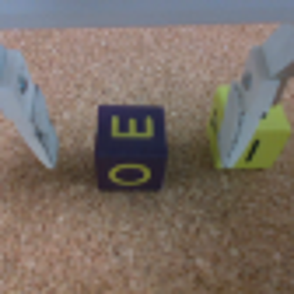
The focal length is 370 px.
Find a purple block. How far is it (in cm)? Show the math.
Pixel: (131, 152)
Edge pixels: (131, 106), (131, 187)
Apparent size = 187 - 106 = 81 px
Real size ≈ 4.2 cm
Distance = focal length × real size / apparent size = 370 × 4.2 / 81 = 19.2 cm
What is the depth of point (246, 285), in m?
0.17
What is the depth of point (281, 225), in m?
0.19
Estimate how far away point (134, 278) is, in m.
0.17
